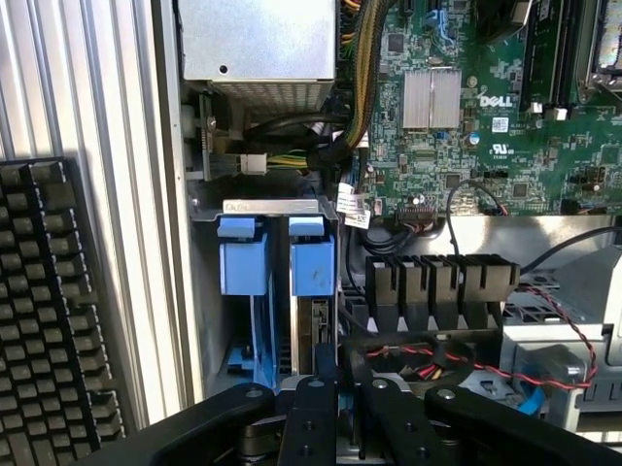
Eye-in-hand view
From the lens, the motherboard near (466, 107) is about 30.6 cm away.
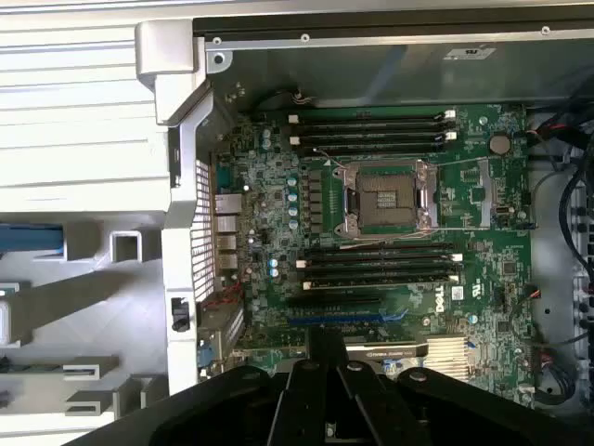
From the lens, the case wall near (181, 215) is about 21.5 cm away.
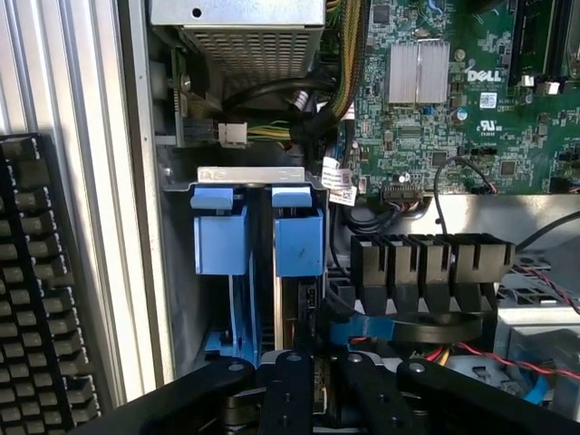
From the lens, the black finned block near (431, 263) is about 22.6 cm away.
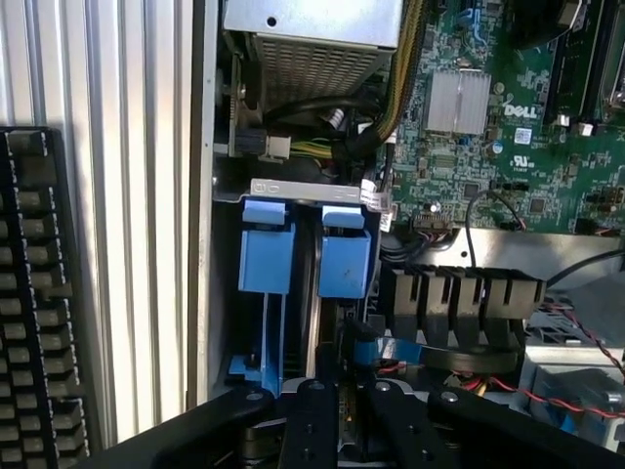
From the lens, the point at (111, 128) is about 29.5 cm away.
